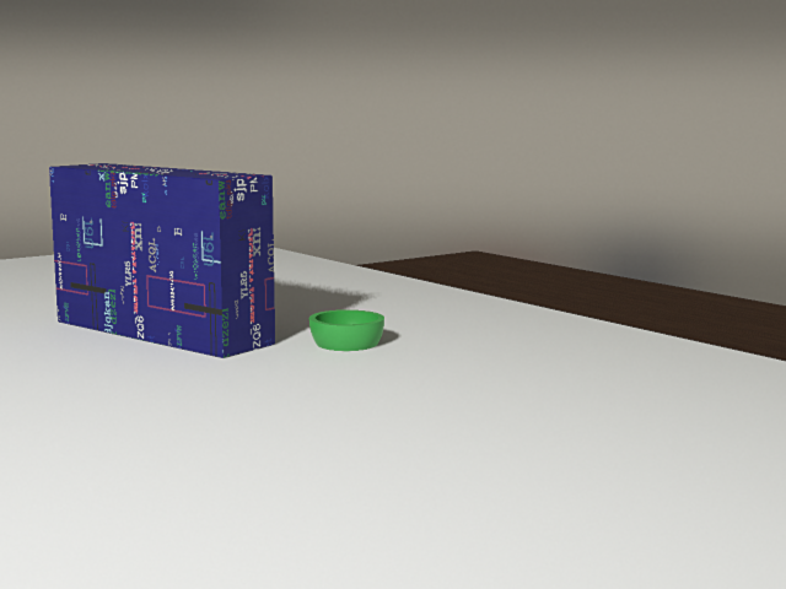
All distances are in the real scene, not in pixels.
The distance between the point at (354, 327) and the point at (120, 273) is 7.6 inches.
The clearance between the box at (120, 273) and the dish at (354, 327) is 1.0 inches.
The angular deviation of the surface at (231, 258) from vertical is 0 degrees.
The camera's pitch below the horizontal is 11 degrees.
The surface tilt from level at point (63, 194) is 90 degrees.
